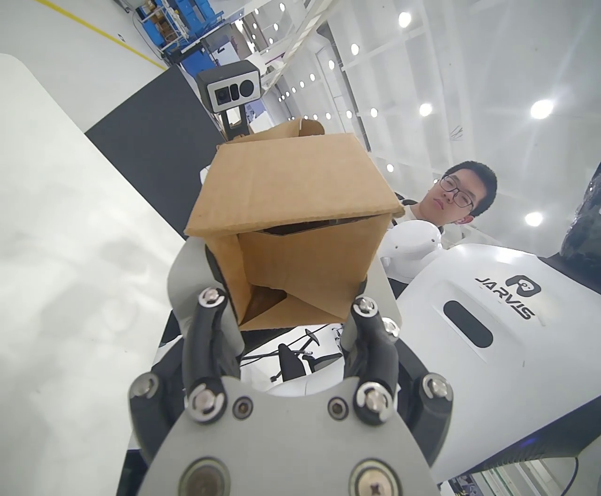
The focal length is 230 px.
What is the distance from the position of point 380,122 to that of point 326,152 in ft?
20.582

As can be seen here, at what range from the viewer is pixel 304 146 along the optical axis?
0.373 feet

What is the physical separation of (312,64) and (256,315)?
7950 millimetres

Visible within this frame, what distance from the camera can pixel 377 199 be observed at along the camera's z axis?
0.262 ft

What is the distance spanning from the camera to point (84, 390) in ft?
0.886

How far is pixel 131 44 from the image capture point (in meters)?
3.194

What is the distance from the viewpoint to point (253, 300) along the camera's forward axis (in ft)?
0.425

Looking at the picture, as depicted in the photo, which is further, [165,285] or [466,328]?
[165,285]

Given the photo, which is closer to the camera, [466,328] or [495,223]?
[466,328]

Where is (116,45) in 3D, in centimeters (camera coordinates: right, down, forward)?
(-237.5, -275.3, 269.6)

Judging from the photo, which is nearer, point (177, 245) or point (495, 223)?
point (177, 245)

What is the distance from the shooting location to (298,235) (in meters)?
0.097

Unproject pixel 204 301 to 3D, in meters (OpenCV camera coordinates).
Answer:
(-0.034, 0.019, 0.086)

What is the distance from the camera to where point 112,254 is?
422 millimetres

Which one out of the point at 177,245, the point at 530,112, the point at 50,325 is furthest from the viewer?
the point at 530,112

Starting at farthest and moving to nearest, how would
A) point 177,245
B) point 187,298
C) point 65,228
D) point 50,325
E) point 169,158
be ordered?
point 169,158, point 177,245, point 65,228, point 50,325, point 187,298

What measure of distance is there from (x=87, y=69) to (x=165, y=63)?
348.0 cm

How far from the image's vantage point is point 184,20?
4253 millimetres

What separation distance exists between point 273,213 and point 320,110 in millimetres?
7757

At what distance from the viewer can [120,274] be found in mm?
416

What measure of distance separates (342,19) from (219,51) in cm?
289.9

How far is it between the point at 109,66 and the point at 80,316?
3392mm

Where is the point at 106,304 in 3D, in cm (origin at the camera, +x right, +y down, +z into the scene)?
(-31.3, 8.9, 36.0)
